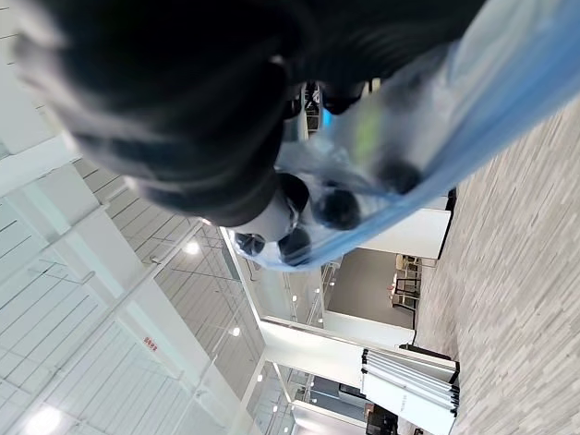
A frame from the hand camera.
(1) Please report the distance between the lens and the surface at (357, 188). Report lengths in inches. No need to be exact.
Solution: Approx. 4 inches
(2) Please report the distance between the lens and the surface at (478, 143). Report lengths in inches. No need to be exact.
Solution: Approx. 3 inches
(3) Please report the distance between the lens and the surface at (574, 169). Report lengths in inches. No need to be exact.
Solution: Approx. 54 inches
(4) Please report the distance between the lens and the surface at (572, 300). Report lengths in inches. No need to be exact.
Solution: Approx. 48 inches
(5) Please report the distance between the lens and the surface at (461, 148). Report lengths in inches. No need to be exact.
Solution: Approx. 3 inches
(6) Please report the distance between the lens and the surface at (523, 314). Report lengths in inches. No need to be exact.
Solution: Approx. 62 inches
